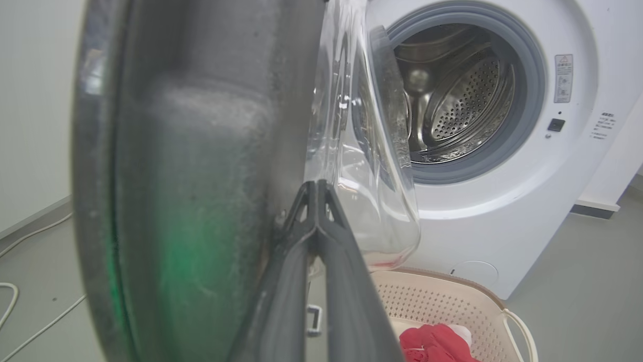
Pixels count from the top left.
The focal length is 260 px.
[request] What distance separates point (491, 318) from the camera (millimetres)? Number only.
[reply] 523
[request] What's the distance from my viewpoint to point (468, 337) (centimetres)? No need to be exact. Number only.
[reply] 52
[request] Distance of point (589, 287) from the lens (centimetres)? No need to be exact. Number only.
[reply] 74
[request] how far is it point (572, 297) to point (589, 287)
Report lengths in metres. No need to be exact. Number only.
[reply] 0.09
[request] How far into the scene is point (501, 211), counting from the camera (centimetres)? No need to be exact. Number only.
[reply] 54
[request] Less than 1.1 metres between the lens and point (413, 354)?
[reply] Yes.
